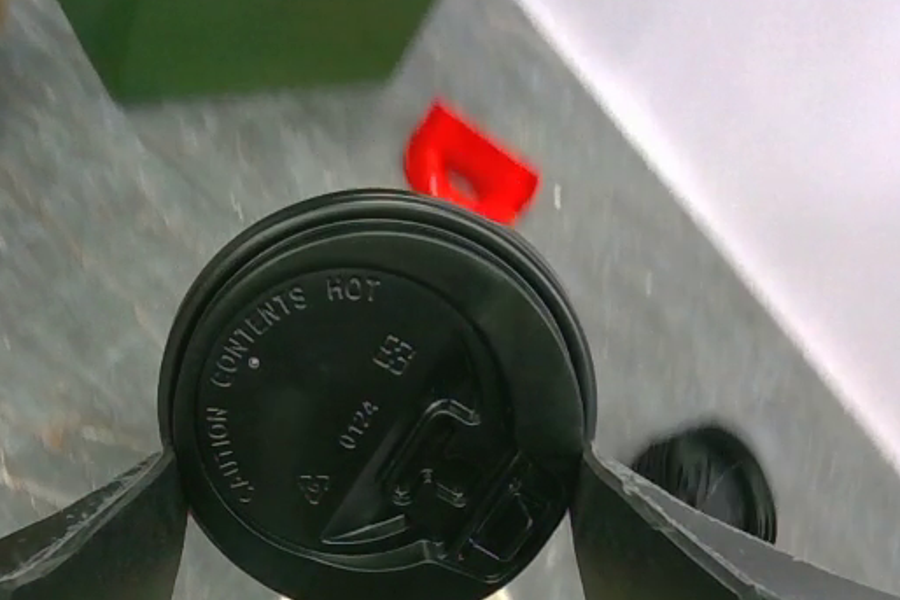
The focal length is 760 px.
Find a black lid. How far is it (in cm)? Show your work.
Location: (375, 401)
Edge pixels: (176, 324), (573, 483)
Apparent size = sqrt((573 - 176)^2 + (483 - 324)^2) = 428 px
Actual size: about 8.0 cm
Depth = focal length * actual size / apparent size = 760 * 8.0 / 428 = 14.2 cm
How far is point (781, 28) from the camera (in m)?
0.598
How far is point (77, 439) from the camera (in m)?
0.338
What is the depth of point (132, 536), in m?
0.116
